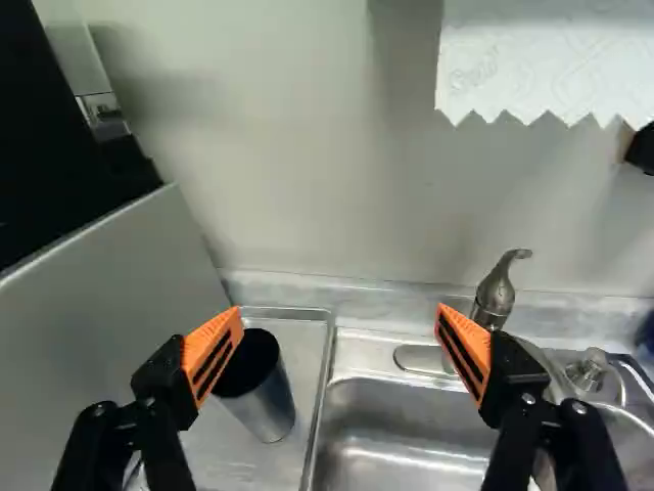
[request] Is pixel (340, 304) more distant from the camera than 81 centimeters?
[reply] No.
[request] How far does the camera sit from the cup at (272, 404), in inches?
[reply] Roughly 11.8 inches from the viewpoint.
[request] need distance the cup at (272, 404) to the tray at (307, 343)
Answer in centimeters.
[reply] 19.9 centimeters or so.
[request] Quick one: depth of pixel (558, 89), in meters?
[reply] Estimated at 0.139 meters.
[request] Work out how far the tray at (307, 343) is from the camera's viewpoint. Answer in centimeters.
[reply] The camera is 49.7 centimeters from the tray at (307, 343).
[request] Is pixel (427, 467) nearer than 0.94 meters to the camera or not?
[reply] Yes.
